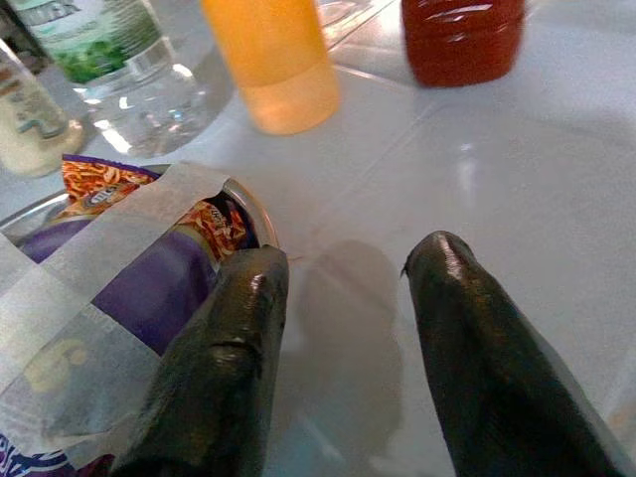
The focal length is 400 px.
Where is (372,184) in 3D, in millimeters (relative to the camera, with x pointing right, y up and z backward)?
(23, 22, -171)

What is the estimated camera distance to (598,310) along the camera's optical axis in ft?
0.353

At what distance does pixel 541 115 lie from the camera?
172mm

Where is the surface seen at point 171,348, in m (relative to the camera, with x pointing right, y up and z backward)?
(-0.026, -0.020, -0.071)

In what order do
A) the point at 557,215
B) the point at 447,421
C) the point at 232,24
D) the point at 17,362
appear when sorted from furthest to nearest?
the point at 232,24, the point at 557,215, the point at 17,362, the point at 447,421

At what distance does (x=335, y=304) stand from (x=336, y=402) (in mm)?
32

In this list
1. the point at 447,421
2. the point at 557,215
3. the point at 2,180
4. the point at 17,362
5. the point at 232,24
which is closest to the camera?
the point at 447,421

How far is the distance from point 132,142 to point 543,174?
0.671 ft

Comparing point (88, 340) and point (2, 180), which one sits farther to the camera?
point (2, 180)

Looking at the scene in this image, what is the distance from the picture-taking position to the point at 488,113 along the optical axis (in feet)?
0.599

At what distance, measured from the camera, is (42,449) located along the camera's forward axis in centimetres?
9.5

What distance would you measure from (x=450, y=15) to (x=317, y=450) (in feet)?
0.587

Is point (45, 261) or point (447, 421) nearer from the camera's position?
point (447, 421)

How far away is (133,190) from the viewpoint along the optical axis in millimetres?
151

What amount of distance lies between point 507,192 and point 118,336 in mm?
137

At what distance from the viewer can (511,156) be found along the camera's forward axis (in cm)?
16.0

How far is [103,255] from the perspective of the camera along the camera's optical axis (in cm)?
12.2

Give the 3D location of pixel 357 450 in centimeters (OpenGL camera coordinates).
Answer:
(1.0, -5.4, -10.1)

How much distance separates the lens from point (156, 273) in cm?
12.1

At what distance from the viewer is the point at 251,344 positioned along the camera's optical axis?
0.213 ft

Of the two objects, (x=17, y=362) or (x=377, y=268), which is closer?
(x=17, y=362)

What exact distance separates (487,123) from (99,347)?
170mm
